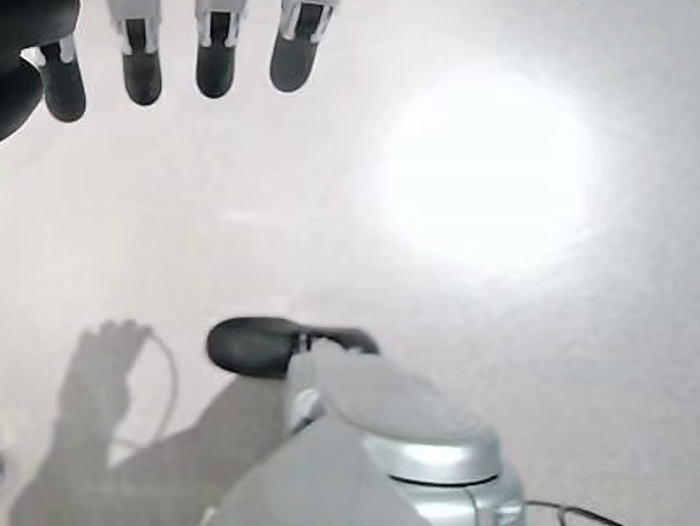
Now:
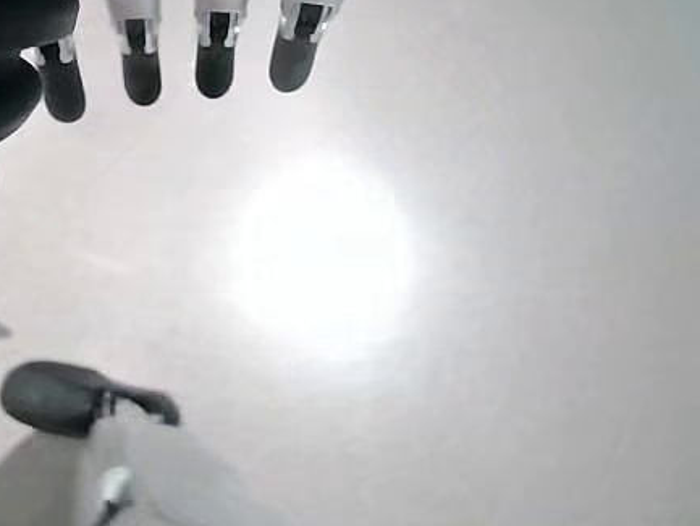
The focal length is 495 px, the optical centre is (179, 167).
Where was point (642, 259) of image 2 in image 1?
out of view
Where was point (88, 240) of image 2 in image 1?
[245, 202]
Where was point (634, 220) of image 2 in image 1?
out of view
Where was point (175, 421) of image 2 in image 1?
[374, 351]
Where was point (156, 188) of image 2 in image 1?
[297, 138]
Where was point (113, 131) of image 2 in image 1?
[242, 96]
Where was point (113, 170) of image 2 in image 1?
[252, 132]
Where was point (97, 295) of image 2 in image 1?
[268, 250]
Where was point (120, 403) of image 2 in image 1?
[316, 342]
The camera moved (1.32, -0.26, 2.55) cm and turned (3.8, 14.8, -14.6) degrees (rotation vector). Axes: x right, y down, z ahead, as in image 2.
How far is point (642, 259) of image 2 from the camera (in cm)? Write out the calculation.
In image 1: out of view, so can't triangulate
Depth by eye ≈ 55.0 cm
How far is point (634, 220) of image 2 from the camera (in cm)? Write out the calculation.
In image 1: out of view, so can't triangulate
Depth by eye ≈ 56.2 cm
